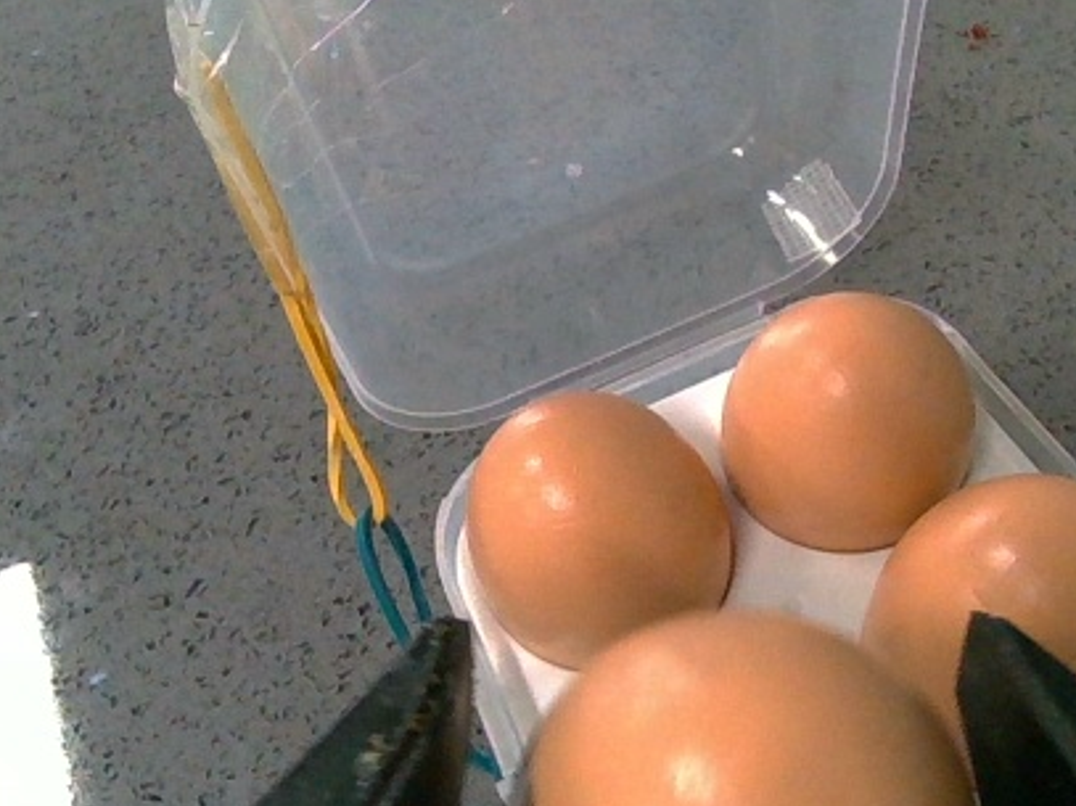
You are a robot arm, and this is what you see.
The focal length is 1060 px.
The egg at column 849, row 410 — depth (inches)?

About 6.4 in.

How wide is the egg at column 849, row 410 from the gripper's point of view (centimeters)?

About 4.1 cm.

